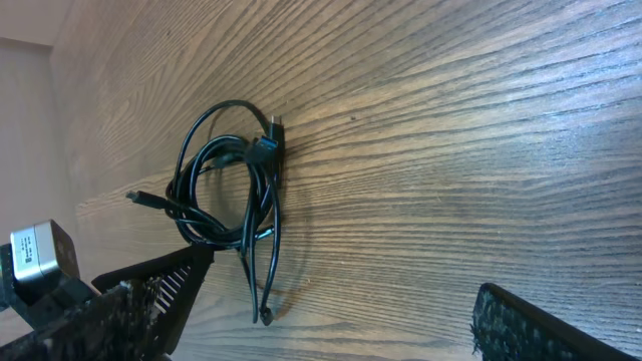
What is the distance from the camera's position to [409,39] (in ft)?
0.620

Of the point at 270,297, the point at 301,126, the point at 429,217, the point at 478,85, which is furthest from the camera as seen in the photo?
the point at 270,297

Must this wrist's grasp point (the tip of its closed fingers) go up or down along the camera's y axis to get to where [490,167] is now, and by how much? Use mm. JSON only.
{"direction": "up", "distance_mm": 40}

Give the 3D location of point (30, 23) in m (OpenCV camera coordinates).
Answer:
(-0.599, -0.323, 0.673)

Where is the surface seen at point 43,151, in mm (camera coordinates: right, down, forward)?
(-663, -65, 778)

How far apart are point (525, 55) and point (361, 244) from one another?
0.477 feet

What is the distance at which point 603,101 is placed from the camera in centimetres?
13.6

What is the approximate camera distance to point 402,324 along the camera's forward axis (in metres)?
0.214

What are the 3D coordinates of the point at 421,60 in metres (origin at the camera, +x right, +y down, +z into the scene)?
(0.059, -0.068, 0.186)

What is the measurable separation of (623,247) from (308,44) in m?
0.214

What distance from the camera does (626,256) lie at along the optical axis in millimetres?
137

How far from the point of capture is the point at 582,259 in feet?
0.482

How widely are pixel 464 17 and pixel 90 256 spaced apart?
88.1cm

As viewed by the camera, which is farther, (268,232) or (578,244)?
(268,232)

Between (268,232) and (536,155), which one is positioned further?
(268,232)

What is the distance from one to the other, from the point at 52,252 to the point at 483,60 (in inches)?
11.42

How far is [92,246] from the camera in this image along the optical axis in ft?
2.382

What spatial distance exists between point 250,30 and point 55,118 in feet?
2.595

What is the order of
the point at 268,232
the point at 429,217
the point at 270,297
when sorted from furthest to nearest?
the point at 270,297
the point at 268,232
the point at 429,217

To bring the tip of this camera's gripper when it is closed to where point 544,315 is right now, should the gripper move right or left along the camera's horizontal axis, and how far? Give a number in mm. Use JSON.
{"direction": "right", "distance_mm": 50}

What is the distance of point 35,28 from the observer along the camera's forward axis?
69.2 cm

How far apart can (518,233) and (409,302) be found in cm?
8.1

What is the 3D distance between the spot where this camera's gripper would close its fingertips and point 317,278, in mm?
172

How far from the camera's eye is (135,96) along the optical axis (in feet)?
1.526

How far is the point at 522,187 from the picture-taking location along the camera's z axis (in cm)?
16.0

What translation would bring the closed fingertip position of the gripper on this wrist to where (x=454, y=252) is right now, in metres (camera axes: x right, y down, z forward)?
(0.078, 0.007, 0.091)

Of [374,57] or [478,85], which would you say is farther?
[374,57]
